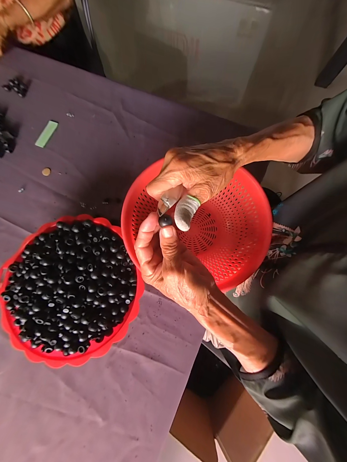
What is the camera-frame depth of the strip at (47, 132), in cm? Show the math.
Edge pixels: (55, 121), (38, 147)
Actual span across the view ≈ 8.1 cm
Apparent span = √((55 - 38)² + (147 - 121)²) = 31 px
Focal length ≈ 180 px
Distance = focal length × actual span / apparent span = 180 × 8.1 / 31 = 47.0 cm
